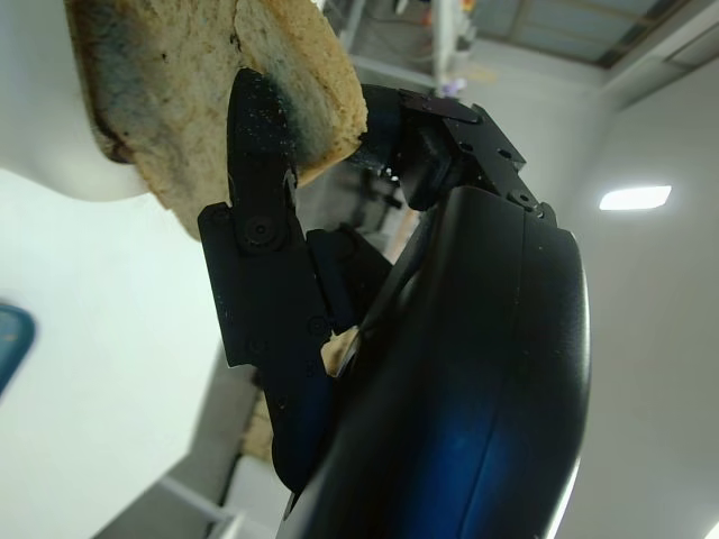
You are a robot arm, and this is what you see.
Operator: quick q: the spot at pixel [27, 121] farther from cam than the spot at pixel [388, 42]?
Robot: nope
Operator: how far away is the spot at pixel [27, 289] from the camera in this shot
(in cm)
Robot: about 28.2 centimeters
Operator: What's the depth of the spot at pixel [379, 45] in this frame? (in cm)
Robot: about 247.6 centimeters
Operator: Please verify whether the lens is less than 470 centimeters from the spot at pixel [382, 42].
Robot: yep
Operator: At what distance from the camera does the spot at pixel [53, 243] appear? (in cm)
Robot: about 29.0 centimeters
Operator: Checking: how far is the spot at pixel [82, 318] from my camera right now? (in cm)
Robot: about 35.0 centimeters
